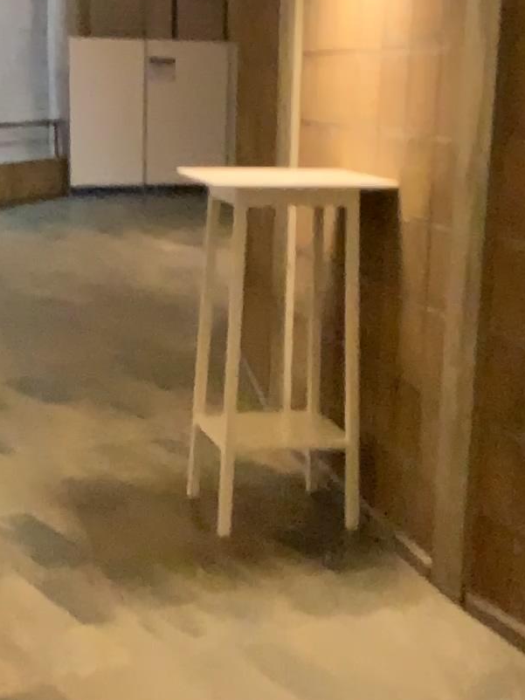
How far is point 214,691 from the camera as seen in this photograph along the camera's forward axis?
3.45 meters

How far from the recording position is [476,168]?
3.90 metres

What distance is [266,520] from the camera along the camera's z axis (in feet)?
15.6

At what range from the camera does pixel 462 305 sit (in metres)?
3.99

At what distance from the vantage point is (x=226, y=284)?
4.68 meters

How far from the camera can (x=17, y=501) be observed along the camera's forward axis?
4.89 m

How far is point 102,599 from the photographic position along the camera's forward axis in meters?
4.04
